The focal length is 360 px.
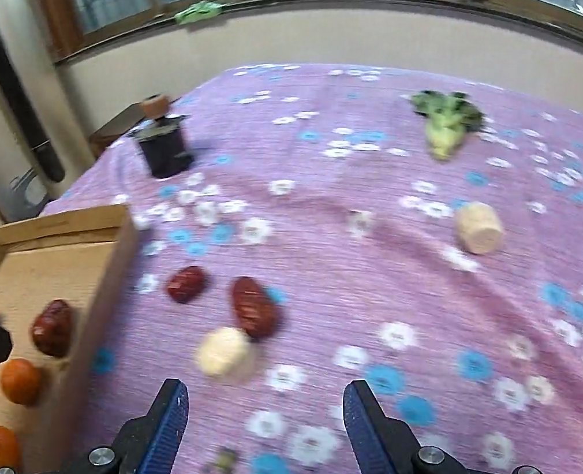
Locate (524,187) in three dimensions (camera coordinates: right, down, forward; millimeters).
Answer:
(237, -60, 305)

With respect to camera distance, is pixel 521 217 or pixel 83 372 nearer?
pixel 83 372

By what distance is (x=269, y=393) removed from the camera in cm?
18.7

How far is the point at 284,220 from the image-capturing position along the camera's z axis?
28.3 cm

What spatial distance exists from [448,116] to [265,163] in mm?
221

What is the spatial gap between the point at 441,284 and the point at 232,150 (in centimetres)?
28.3

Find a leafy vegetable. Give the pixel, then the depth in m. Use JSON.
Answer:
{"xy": [445, 120], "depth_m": 0.368}

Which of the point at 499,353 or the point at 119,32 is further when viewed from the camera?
the point at 119,32

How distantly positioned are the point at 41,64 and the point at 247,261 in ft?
6.246

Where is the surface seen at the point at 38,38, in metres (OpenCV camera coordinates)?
(-1.251, -1.115, 1.287)

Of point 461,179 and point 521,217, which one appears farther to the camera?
point 461,179

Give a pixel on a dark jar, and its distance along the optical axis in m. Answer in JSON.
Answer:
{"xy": [165, 149], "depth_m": 0.368}

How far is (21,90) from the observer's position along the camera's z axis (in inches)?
49.77

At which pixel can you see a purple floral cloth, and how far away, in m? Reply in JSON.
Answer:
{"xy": [456, 447], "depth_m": 0.150}

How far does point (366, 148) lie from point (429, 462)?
0.346 meters

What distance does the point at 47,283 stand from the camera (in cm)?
27.3

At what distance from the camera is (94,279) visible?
272 mm

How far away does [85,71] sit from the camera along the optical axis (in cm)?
157.0

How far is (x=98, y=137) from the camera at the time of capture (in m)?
1.373

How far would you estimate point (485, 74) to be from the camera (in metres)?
1.000
